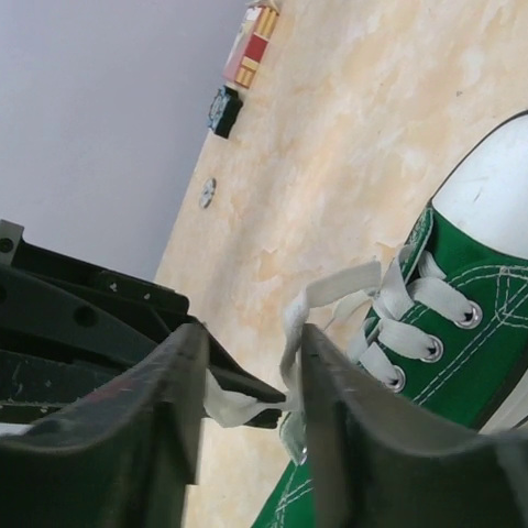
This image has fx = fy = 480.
<question>A scan reads the image's pixels row by row starting from the bottom. Which does it reach first, the white toe cap located at (510, 189) or the shoe?
(A) the white toe cap
(B) the shoe</question>
<answer>(B)</answer>
<question>Which side of the image, left or right, is farther from the white toe cap located at (510, 189)?
(A) right
(B) left</question>
<answer>(B)</answer>
